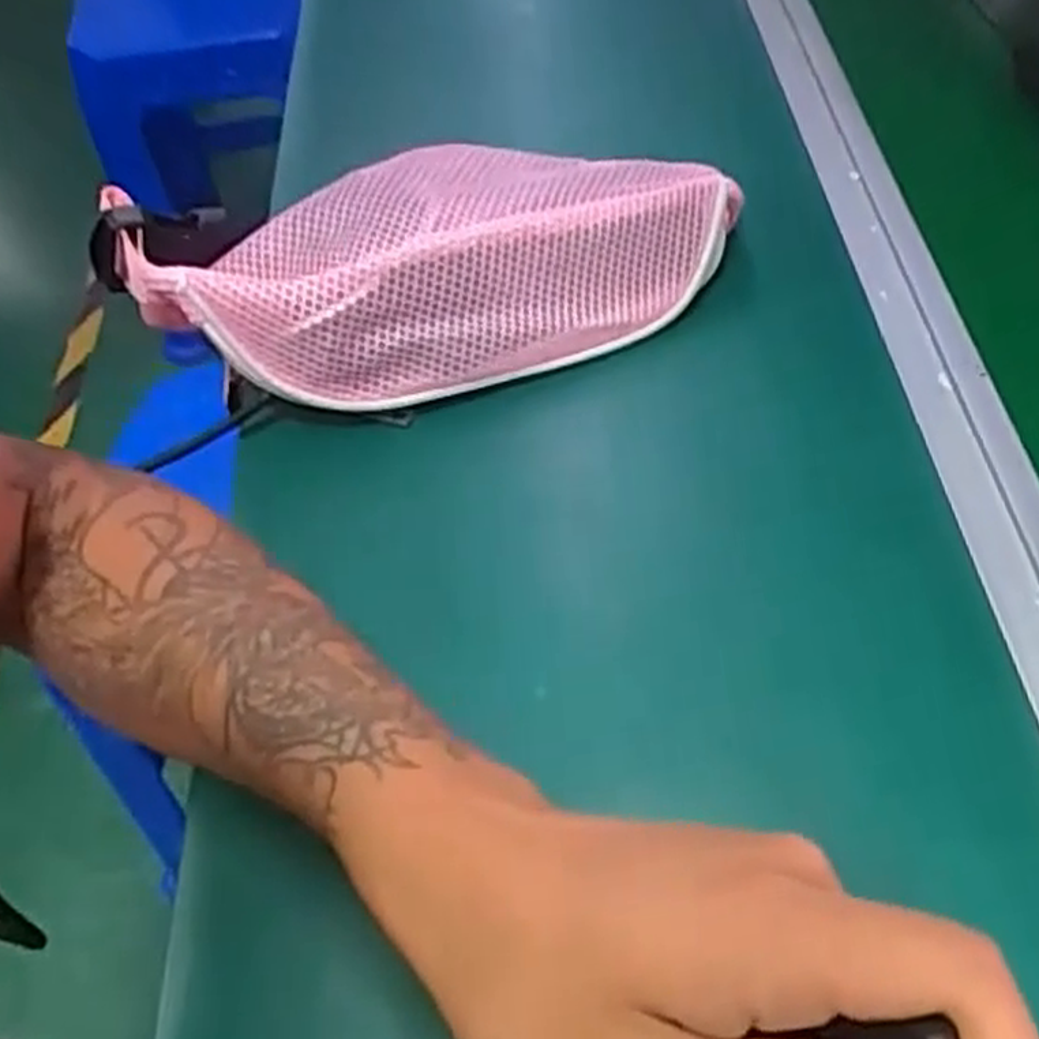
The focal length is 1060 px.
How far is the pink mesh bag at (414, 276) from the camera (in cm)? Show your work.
Endpoints: (98, 272), (742, 190)
Real size ≈ 29.9 cm
Apparent size = √((742 − 98)² + (272 − 190)²) = 649 px
Depth = focal length × real size / apparent size = 1060 × 29.9 / 649 = 48.8 cm
